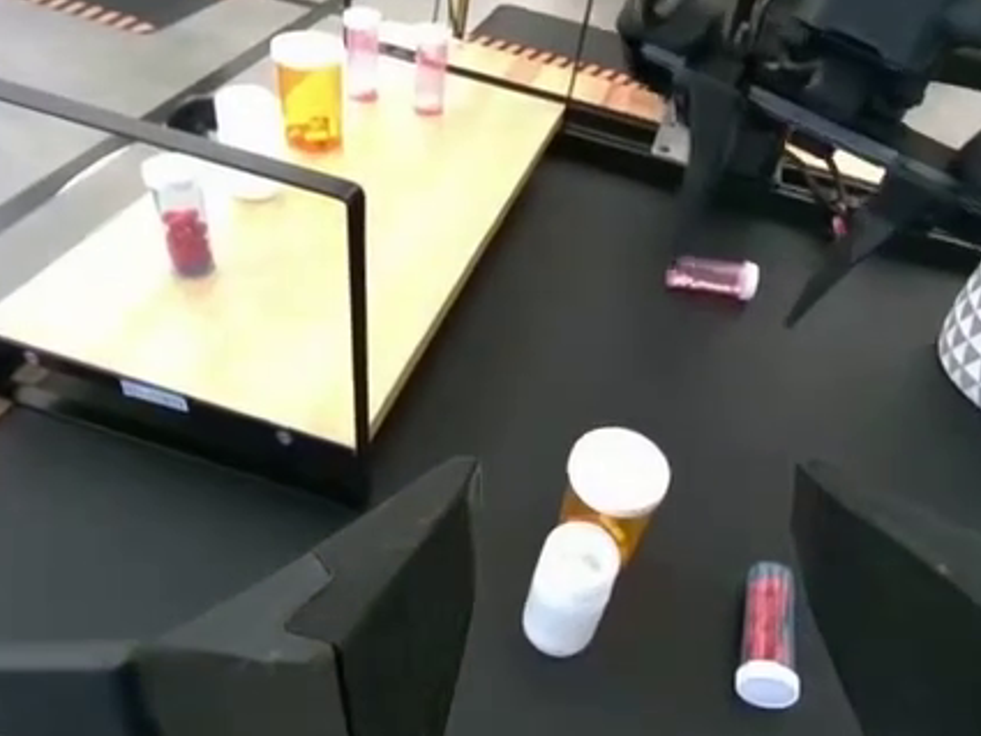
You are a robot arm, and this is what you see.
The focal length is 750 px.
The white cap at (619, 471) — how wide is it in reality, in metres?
Approximately 0.046 m.
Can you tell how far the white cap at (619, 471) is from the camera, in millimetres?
Around 331 mm.
